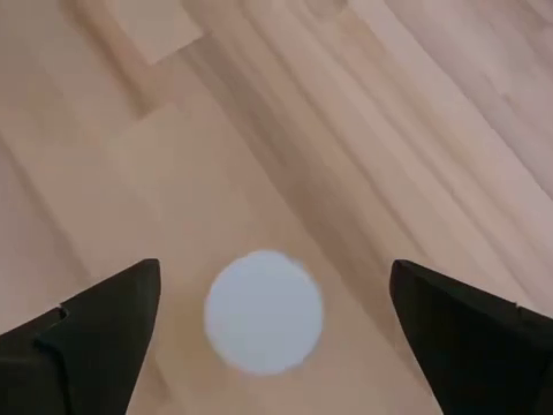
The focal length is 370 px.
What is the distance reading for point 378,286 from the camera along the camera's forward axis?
0.739ft

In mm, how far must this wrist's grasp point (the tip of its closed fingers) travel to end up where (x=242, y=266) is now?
39

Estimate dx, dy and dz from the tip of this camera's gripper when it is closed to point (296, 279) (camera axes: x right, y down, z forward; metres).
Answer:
(0.007, 0.009, 0.039)

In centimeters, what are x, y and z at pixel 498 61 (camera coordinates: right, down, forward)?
(15.8, -10.4, 28.1)

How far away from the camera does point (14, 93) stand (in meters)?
0.210

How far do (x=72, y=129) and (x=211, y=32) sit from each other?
4.27 inches

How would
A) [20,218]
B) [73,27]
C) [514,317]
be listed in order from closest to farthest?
[514,317], [20,218], [73,27]

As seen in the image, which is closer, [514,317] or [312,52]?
[514,317]

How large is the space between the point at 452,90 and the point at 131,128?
215 mm

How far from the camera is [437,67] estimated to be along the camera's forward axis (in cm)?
27.0

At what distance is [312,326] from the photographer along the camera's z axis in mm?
145

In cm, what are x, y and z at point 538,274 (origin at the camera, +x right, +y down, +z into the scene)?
(16.4, 4.3, 24.9)

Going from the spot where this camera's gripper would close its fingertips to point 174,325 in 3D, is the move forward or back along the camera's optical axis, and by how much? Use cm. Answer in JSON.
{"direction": "forward", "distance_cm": 8.7}

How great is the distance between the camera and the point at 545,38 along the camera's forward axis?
0.965ft

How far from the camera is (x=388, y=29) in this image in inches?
10.60

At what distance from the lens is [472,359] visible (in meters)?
0.079

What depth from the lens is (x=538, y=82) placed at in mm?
284

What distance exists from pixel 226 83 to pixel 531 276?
0.227 m

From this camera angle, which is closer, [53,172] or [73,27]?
[53,172]

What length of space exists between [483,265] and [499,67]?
14.4 cm

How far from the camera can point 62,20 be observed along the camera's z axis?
22.5 cm

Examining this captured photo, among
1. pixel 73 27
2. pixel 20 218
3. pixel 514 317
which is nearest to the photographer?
pixel 514 317

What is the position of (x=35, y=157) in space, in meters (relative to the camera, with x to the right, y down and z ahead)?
(-0.141, -0.029, 0.205)

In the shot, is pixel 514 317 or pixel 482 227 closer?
pixel 514 317

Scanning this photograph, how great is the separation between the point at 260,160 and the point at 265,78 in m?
0.056

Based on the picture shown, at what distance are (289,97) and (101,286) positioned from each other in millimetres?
189

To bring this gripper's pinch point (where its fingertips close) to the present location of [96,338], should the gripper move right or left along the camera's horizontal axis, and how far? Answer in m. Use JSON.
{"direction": "left", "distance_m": 0.035}
